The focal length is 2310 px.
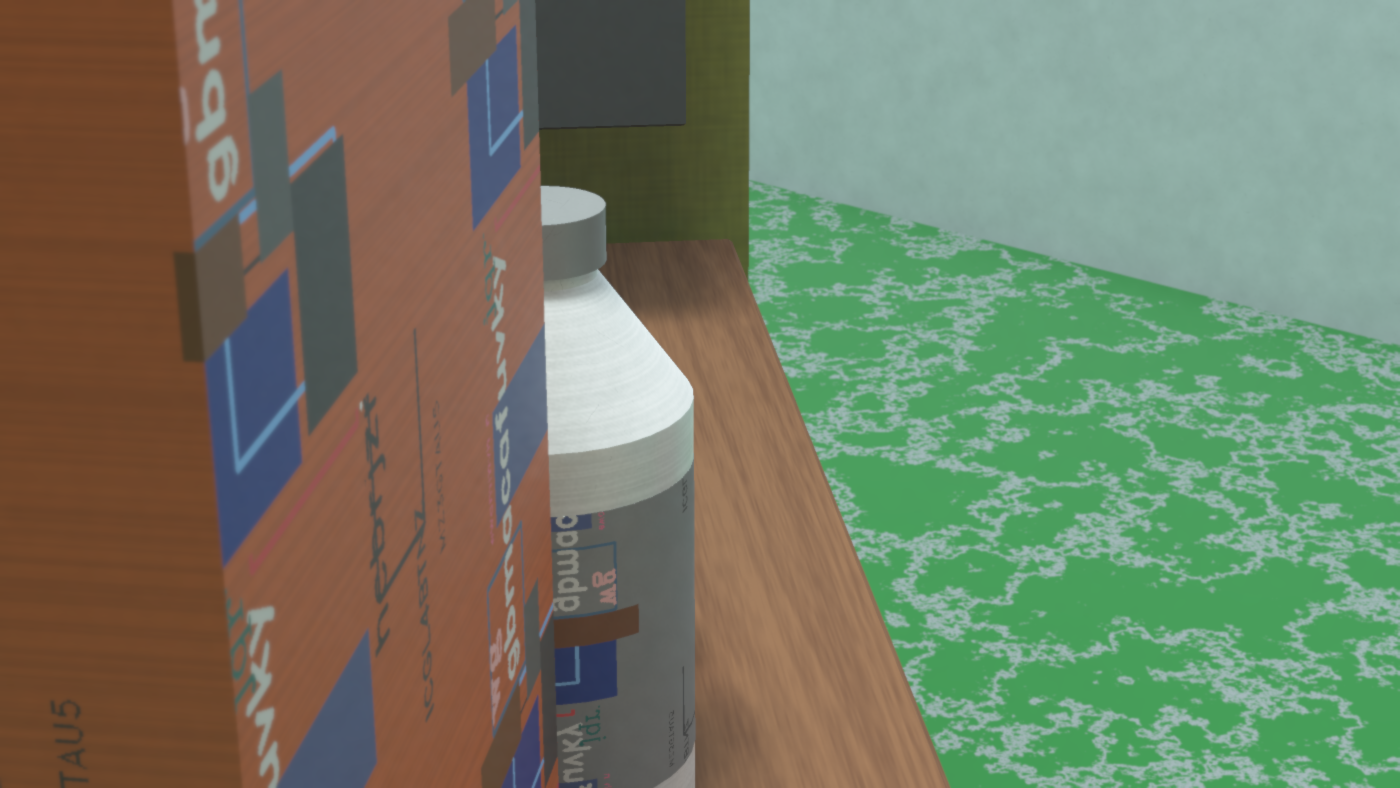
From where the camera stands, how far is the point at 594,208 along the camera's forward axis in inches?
20.56

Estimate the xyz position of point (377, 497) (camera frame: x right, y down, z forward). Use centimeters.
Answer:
(-4.9, 1.6, 35.5)

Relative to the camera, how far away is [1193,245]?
3.33 meters

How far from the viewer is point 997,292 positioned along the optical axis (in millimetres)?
3355

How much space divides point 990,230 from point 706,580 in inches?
115.45

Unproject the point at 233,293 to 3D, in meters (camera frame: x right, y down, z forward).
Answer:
(-0.057, -0.012, 0.284)

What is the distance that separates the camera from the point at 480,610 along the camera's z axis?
0.43m

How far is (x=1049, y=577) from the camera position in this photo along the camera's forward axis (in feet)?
8.19

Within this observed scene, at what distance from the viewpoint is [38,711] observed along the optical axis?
0.30 m

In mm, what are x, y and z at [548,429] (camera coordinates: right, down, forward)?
(-34, 8, 511)

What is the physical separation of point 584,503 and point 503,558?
6.8 cm

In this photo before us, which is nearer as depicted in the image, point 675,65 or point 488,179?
point 488,179

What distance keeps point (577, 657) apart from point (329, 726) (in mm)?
197

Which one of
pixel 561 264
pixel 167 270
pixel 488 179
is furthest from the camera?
pixel 561 264

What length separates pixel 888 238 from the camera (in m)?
3.59

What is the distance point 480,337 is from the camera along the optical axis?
420 millimetres

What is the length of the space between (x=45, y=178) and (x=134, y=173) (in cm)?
1.1

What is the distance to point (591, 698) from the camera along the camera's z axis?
534 mm

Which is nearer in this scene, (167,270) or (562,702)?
(167,270)

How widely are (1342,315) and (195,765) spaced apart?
3.06 m

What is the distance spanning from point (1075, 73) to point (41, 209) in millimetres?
3208

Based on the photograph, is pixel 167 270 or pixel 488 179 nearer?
pixel 167 270

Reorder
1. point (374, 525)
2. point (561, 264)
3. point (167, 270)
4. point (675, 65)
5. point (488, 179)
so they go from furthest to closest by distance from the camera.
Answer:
point (675, 65)
point (561, 264)
point (488, 179)
point (374, 525)
point (167, 270)
